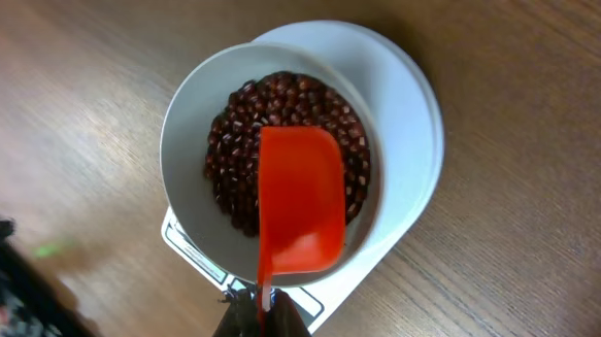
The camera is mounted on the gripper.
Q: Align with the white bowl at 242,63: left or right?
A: Left
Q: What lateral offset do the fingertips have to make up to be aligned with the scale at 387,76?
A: 6.0 cm to the right
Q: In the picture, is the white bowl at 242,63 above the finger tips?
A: Yes
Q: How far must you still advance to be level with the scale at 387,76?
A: 10.7 cm
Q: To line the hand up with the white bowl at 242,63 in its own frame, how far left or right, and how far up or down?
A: 1.3 cm to the left / 5.7 cm up
